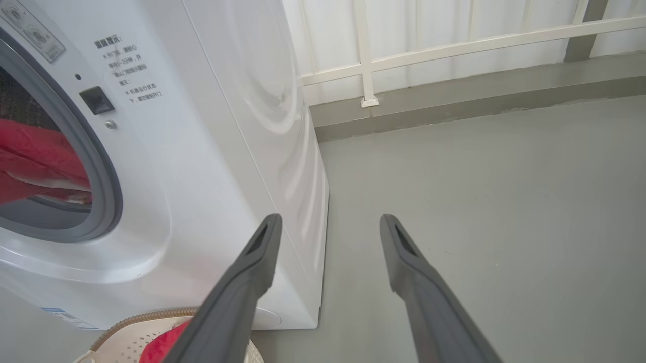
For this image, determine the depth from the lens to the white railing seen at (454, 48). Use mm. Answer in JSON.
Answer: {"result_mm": 935}
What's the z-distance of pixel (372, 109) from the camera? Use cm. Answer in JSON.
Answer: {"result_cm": 103.6}
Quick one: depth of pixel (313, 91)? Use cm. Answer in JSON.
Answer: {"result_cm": 112.0}
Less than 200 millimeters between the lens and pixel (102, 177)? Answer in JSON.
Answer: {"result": false}
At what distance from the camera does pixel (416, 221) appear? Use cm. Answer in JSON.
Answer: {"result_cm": 62.5}
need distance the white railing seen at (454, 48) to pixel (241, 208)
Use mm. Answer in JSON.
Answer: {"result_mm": 1054}
